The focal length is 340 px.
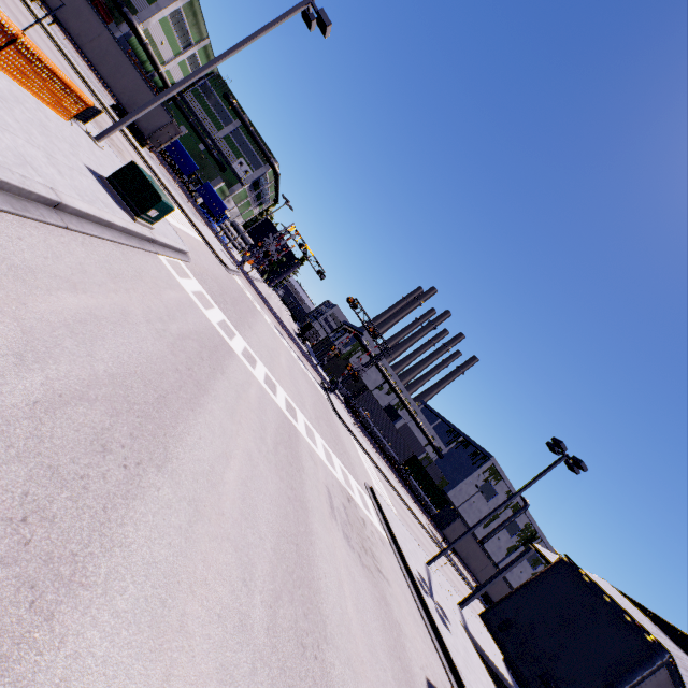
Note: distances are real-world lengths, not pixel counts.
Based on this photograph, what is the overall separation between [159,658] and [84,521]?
1308 millimetres

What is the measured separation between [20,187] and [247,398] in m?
6.51

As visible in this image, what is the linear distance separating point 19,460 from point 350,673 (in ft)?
18.3

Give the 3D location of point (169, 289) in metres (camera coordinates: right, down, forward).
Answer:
(-5.09, -1.58, 10.03)

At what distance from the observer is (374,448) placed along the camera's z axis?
44.7 metres

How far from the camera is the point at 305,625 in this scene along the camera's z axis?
510 centimetres

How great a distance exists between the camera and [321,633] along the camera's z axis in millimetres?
5340

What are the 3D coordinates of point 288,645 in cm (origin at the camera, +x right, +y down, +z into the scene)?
(-72, 390, 445)

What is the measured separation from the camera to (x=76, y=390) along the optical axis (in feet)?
13.2

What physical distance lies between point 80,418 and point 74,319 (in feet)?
6.10

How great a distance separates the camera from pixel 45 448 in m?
3.18

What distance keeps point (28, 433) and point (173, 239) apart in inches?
512

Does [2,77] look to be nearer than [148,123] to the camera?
Yes

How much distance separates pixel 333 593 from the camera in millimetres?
6637

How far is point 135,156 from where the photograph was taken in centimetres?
2345

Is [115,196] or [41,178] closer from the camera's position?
[41,178]

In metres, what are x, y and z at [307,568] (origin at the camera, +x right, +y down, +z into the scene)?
(-0.67, 4.15, 6.37)

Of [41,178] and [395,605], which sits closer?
[41,178]

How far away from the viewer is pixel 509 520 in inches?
2498

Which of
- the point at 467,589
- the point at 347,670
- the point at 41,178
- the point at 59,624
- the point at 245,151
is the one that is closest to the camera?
the point at 59,624

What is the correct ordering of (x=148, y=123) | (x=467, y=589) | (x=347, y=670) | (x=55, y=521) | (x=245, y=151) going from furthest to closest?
(x=245, y=151), (x=467, y=589), (x=148, y=123), (x=347, y=670), (x=55, y=521)

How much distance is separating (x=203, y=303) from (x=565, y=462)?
67.9 ft

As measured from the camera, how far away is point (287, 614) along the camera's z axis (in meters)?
4.87
